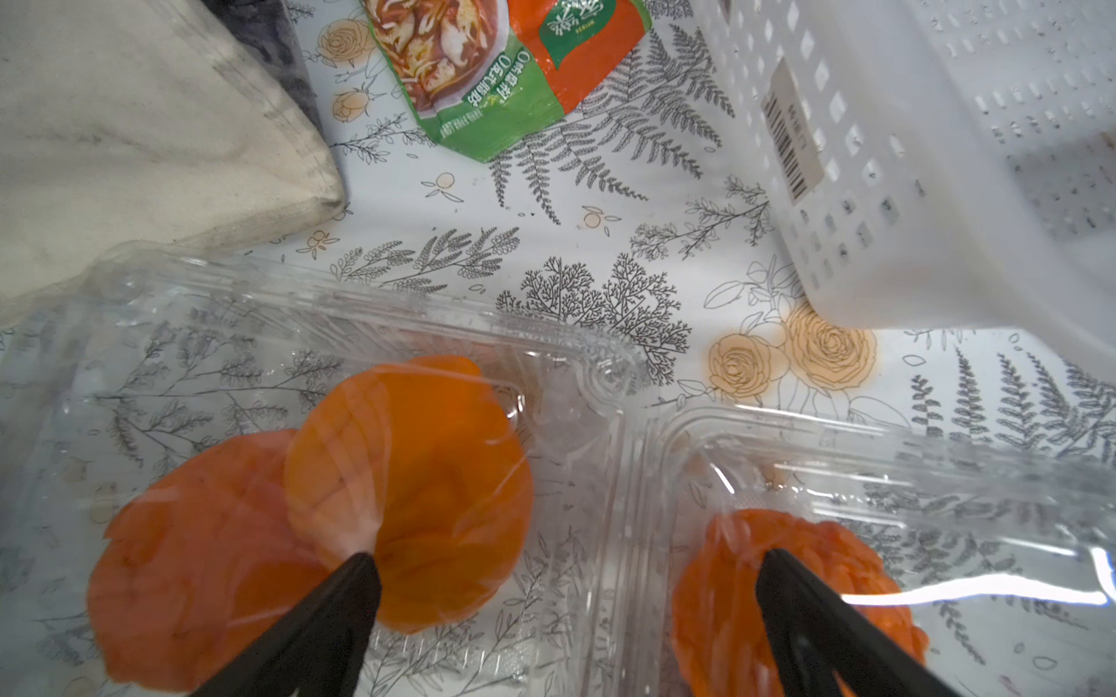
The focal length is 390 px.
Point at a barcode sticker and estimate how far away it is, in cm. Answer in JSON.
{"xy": [792, 139], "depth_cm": 13.5}
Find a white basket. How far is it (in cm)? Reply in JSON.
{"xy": [955, 223], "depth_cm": 7.0}
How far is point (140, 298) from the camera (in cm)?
17.6
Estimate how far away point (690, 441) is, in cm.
16.1
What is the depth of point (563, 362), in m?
0.169
